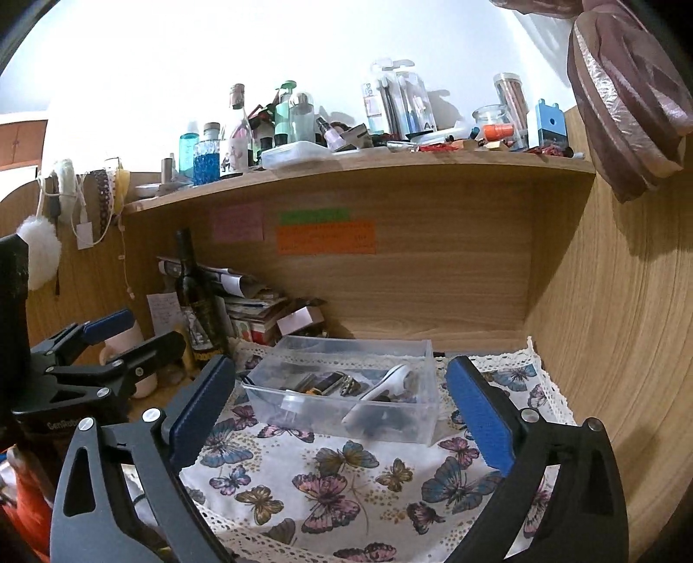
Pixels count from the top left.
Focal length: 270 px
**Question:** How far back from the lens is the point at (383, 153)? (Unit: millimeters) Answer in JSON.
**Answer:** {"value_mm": 253}

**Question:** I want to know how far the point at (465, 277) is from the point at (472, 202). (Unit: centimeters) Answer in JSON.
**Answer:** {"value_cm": 14.2}

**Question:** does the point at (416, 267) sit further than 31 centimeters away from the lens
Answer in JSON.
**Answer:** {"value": true}

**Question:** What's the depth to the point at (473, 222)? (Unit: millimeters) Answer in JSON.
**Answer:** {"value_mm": 435}

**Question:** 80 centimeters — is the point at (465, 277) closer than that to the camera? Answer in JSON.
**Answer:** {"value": true}

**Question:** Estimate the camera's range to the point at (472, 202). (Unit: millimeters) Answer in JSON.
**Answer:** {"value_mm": 424}

